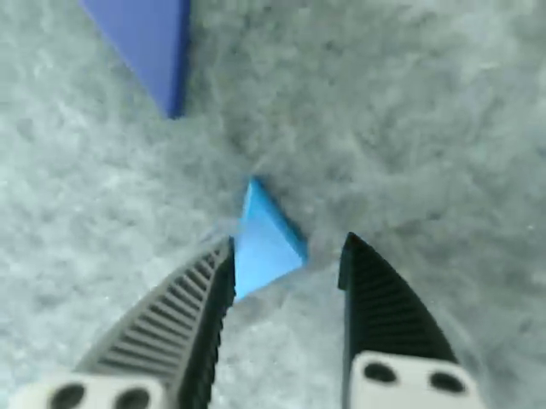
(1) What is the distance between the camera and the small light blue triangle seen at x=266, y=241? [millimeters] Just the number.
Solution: 126
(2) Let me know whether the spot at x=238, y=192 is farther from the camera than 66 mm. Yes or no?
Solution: Yes
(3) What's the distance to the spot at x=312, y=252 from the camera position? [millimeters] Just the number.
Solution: 133
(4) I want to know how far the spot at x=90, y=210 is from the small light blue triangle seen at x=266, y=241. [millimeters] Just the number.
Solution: 61
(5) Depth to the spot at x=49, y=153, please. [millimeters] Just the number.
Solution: 125
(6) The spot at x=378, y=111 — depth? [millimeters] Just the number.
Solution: 115
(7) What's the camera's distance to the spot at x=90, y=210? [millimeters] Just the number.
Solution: 131
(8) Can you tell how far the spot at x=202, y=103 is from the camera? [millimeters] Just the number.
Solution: 117
